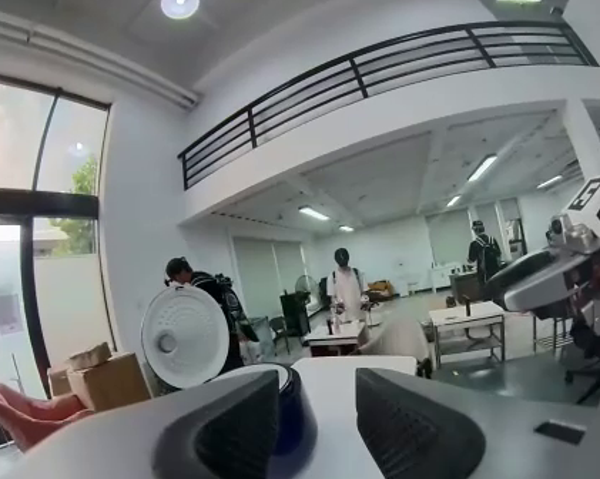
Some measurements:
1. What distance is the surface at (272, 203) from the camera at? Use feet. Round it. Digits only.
13
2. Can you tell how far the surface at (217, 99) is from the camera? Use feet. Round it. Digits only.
11
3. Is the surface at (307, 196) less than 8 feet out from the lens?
no
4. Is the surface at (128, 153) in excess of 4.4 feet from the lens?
yes
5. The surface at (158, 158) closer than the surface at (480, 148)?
no
